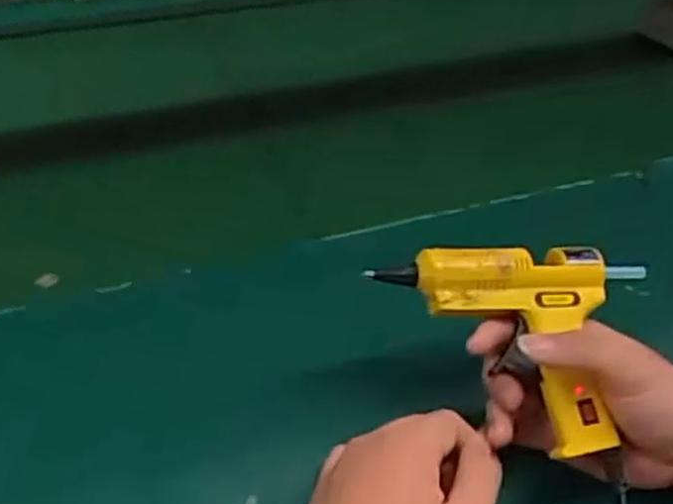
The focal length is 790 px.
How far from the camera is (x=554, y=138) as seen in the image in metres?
0.898

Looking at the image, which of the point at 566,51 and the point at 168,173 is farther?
the point at 566,51

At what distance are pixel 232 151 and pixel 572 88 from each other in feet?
1.230

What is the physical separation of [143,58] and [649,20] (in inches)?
22.26

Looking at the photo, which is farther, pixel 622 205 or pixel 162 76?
pixel 162 76

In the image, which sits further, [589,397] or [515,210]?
[515,210]

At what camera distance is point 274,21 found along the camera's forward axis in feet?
3.030

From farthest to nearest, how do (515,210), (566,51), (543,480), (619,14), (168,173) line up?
1. (619,14)
2. (566,51)
3. (168,173)
4. (515,210)
5. (543,480)

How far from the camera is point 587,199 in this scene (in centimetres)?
69.5

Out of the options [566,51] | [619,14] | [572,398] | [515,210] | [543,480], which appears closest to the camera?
[572,398]

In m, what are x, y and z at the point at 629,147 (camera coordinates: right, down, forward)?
(0.337, -0.121, 0.913)

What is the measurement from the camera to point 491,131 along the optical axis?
0.868m

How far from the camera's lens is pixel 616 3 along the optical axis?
3.687 feet

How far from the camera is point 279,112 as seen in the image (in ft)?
2.536

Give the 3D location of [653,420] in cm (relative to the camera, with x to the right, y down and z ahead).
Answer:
(17.6, 9.4, 44.1)

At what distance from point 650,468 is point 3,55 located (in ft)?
2.448

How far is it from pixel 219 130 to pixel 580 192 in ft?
1.117

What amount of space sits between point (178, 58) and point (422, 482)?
64.1 centimetres

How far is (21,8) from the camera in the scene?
84.4 cm

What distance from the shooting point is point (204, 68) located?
0.911m

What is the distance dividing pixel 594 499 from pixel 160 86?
25.66 inches

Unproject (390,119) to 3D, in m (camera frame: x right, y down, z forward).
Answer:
(0.055, -0.136, 0.815)

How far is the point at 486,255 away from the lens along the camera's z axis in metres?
0.471
